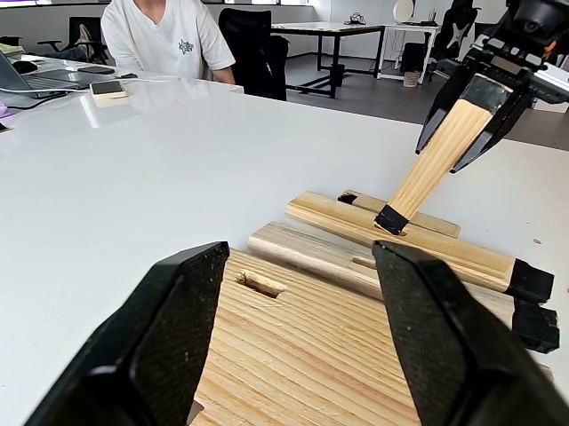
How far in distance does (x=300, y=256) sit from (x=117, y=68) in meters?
1.133

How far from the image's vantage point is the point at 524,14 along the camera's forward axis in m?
0.165

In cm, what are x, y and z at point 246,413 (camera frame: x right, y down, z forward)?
(-2.3, 9.3, 13.7)

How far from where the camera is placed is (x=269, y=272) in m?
0.215

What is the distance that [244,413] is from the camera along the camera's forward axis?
13.7 centimetres

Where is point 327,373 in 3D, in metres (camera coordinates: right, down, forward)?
(0.021, 0.082, 0.154)

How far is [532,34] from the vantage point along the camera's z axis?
16.9 centimetres

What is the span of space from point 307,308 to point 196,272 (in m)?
0.129

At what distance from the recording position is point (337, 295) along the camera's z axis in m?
0.200

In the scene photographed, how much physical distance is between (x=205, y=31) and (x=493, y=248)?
1.129m

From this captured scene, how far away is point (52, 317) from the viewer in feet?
0.686

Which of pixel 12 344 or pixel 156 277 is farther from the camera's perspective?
pixel 12 344

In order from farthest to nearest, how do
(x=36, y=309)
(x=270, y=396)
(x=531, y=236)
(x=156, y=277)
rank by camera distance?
1. (x=531, y=236)
2. (x=36, y=309)
3. (x=270, y=396)
4. (x=156, y=277)

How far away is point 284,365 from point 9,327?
0.705 ft

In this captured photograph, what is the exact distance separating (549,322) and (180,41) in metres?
1.207

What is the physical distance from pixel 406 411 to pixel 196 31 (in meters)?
1.212

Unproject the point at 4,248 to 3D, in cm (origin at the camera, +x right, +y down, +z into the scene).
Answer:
(-29.0, 1.8, 26.7)

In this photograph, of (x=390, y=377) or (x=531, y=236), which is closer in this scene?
(x=390, y=377)

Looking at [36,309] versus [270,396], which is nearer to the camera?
[270,396]

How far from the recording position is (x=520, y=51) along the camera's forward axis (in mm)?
177

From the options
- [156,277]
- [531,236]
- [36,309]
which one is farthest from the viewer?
[531,236]

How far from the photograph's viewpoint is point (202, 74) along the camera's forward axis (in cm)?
101.0

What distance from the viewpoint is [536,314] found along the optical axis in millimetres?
206
